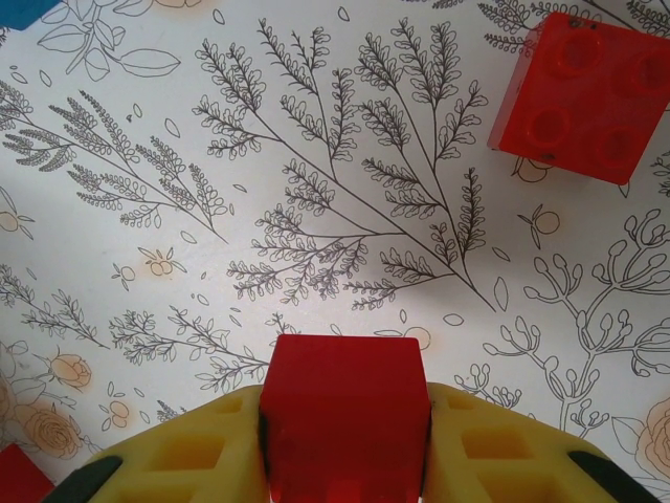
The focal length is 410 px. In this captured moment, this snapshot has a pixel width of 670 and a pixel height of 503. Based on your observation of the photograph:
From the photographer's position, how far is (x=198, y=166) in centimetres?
13.5

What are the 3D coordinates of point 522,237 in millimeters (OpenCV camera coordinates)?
(56, -4, 123)

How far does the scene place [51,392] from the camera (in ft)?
0.583

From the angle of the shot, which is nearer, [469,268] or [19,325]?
[469,268]

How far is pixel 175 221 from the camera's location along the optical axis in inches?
5.61

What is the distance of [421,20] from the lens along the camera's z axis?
11.1 centimetres

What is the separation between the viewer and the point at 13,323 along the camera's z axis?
170 millimetres

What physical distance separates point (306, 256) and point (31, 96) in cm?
10.9

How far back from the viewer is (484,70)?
112 millimetres

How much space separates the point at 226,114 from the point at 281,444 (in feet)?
0.320

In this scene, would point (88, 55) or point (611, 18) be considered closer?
point (611, 18)

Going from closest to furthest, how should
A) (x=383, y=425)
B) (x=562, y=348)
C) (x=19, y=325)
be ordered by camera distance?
1. (x=383, y=425)
2. (x=562, y=348)
3. (x=19, y=325)

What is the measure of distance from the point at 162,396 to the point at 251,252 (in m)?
0.077

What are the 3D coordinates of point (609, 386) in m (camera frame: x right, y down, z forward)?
(0.088, 0.044, 0.131)

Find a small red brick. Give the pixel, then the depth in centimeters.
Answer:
(345, 413), 7.7 centimeters

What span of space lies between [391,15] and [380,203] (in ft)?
0.174

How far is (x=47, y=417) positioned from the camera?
0.182 m

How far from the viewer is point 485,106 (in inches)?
4.51
